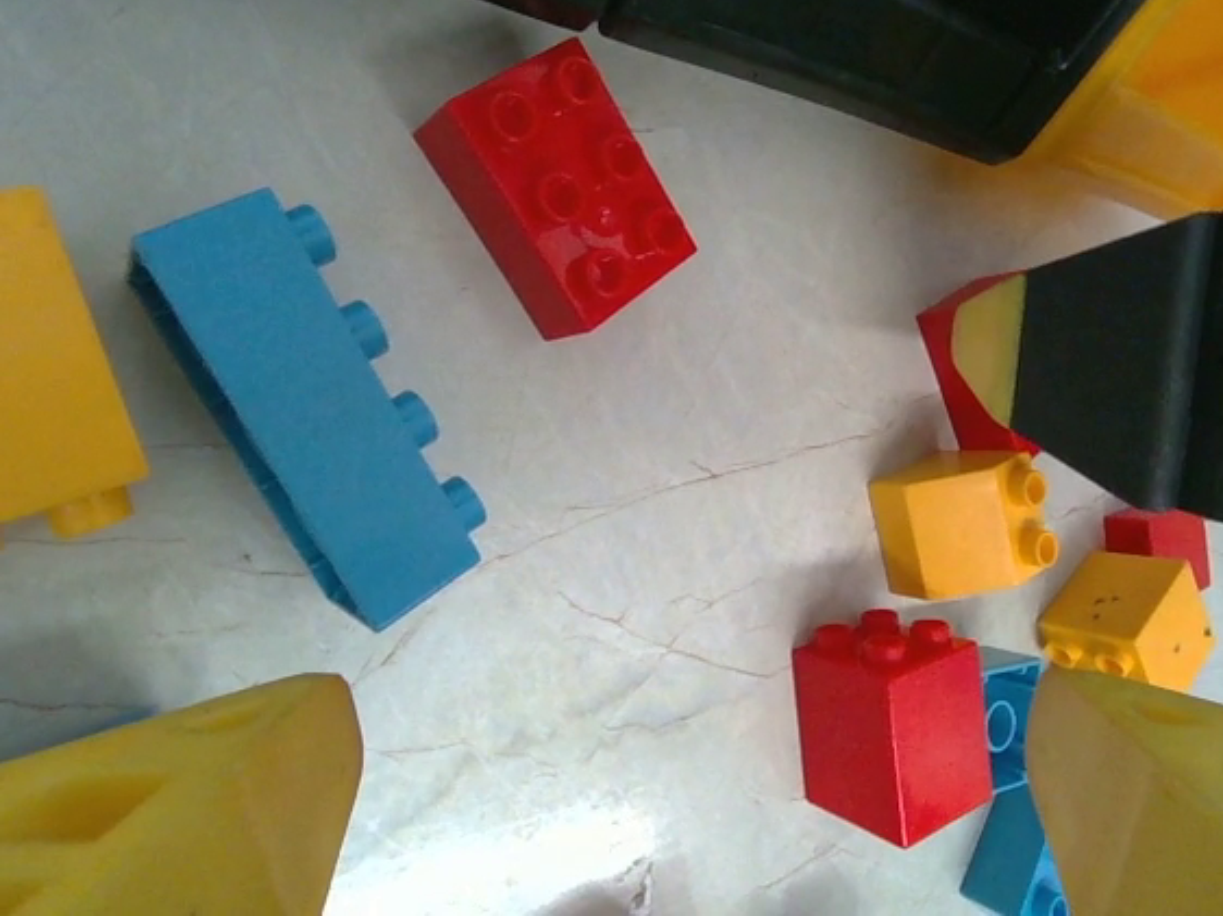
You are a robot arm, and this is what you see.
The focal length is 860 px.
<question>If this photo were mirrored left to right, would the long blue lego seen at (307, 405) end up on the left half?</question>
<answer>no</answer>
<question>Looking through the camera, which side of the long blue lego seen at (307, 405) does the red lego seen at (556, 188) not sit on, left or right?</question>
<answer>left</answer>
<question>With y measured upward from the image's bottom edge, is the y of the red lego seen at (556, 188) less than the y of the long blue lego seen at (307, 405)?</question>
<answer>no</answer>
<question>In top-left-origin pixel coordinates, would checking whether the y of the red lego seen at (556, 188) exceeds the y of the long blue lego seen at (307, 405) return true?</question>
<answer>no</answer>
